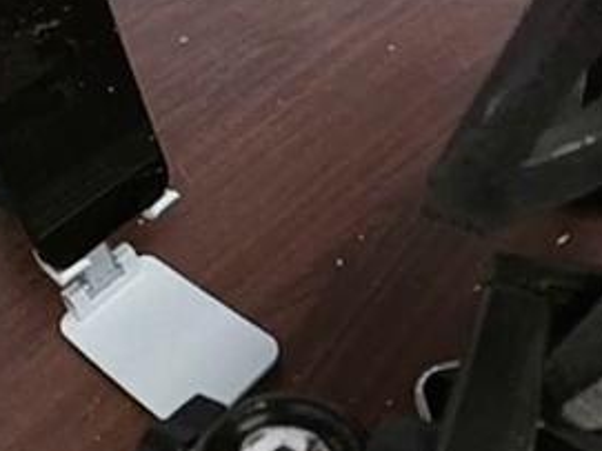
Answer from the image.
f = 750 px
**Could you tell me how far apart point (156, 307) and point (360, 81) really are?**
roughly 240 mm

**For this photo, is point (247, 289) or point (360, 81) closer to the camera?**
point (247, 289)

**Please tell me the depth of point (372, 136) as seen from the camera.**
roughly 482 mm

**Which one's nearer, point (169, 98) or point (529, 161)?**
point (529, 161)

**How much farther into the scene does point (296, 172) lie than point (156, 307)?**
roughly 81 mm

